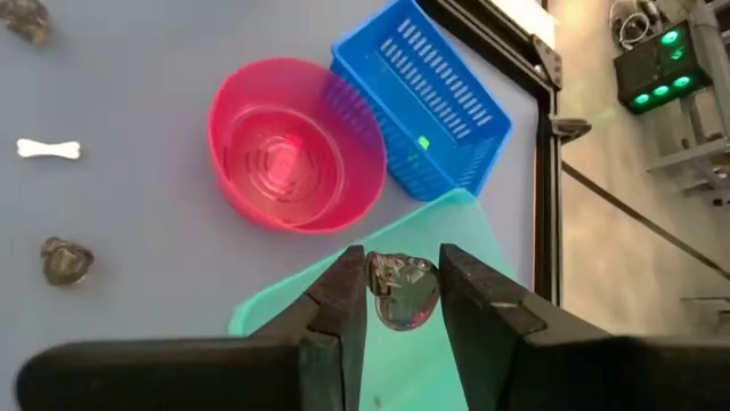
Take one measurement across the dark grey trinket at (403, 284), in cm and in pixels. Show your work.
Real size: about 2.0 cm
Edge pixels: (403, 254), (403, 330)
Size in the image = 330 - 254 = 76 px
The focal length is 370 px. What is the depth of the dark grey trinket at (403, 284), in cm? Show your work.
Distance = focal length * real size / size in the image = 370 * 2.0 / 76 = 9.7 cm
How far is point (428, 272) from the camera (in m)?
0.098
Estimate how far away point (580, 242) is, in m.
1.929
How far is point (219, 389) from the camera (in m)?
0.035
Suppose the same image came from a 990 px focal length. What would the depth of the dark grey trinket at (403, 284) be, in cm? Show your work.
Distance = focal length * real size / size in the image = 990 * 2.0 / 76 = 26.1 cm
